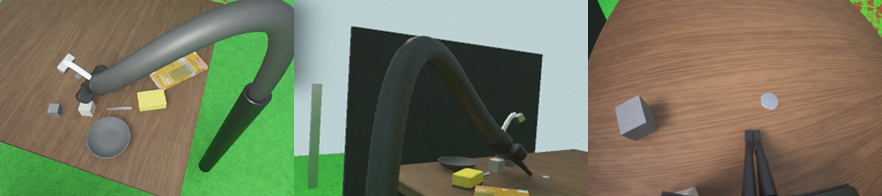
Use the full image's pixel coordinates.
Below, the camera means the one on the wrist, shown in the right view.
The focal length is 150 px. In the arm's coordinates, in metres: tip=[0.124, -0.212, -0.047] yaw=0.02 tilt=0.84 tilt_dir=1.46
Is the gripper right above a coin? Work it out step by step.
Coin: at (768, 101)
Where the gripper would land if lowered straight down: (751, 133)
Offset right in the picture ≈ 0.023 m
Offset up in the picture ≈ 0.041 m
Picture right, in the arm's axes = (cos(yaw), sin(yaw)) = (cos(0.02), sin(0.02)) = (1.000, 0.020)
Picture up, in the arm's axes = (-sin(yaw), cos(yaw)) = (-0.020, 1.000)
Move = offset right · picture right + offset up · picture up = 0.023 · (1.000, 0.020) + 0.041 · (-0.020, 1.000) = (0.022, 0.041) m
New position = tip + move = (0.124, -0.212) + (0.022, 0.041) = (0.146, -0.171) m
Distance to move = √(0.022² + 0.041²) = 0.047 m
Lined up (within 0.02 m)? 0.047 ≥ 0.02, so no
